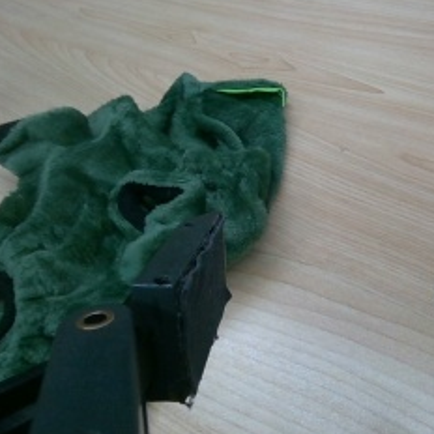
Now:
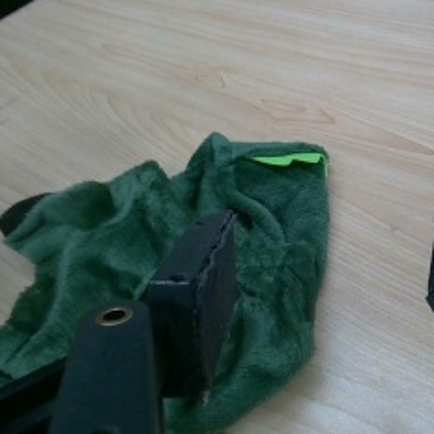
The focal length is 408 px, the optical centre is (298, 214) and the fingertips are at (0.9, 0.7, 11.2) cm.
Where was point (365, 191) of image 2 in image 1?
[319, 122]
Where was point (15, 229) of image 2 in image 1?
[0, 142]
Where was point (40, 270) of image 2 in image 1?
[22, 181]
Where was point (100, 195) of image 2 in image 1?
[78, 119]
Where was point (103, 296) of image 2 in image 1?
[82, 197]
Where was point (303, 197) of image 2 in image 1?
[263, 119]
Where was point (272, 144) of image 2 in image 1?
[236, 80]
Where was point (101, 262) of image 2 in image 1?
[80, 171]
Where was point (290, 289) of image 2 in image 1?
[247, 178]
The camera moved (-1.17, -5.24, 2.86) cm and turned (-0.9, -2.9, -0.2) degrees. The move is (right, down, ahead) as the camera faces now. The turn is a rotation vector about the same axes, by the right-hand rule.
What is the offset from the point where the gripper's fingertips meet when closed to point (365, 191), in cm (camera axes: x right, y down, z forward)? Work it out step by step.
Same point in image 1: (319, 122)
Lens distortion: small
Without the rotation = (319, 122) rotated by (0.9, 2.9, 0.2) degrees = (340, 115)
Disparity in y = 115 - 191 = -76 px
Pixels from centre = 115 - 214 = -99 px
Depth = (focal length * move down - pixels from centre * move ahead) / disparity = (408 * (-5.24) - (-99) * 2.86) / (-76) = (-2137.92 - (-283.14)) / (-76) = -1854.78 / (-76) = 24.4 cm
Right of the camera = (x - centre x) * depth / focal length = (365 - 298) * 24.4 / 408 = 4.0 cm
Down from the camera = (y - centre y) * depth / focal length = (191 - 214) * 24.4 / 408 = -1.4 cm
From the fingertips = (right, down, depth) - fingertips = (4.0, -1.4, 24.4) - (0.9, 0.7, 11.2) = (3.1, -2.1, 13.2) cm
If I closed now, would that point be between the fingertips? no
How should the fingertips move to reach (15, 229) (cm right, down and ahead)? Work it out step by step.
Same point in image 1: (0, 142)
Lens distortion: small
Without the rotation = (0, 142) rotated by (0.9, 2.9, 0.2) degrees = (30, 137)
Disparity in y = 137 - 229 = -92 px
Pixels from centre = 137 - 214 = -77 px
Depth = (focal length * move down - pixels from centre * move ahead) / disparity = (408 * (-5.24) - (-77) * 2.86) / (-92) = (-2137.92 - (-220.22)) / (-92) = -1917.7 / (-92) = 20.8 cm
Right of the camera = (x - centre x) * depth / focal length = (15 - 298) * 20.8 / 408 = -14.4 cm
Down from the camera = (y - centre y) * depth / focal length = (229 - 214) * 20.8 / 408 = 0.8 cm
From the fingertips = (right, down, depth) - fingertips = (-14.4, 0.8, 20.8) - (0.9, 0.7, 11.2) = (-15.3, 0.1, 9.6) cm
If I closed now, would that point be between the fingertips? no
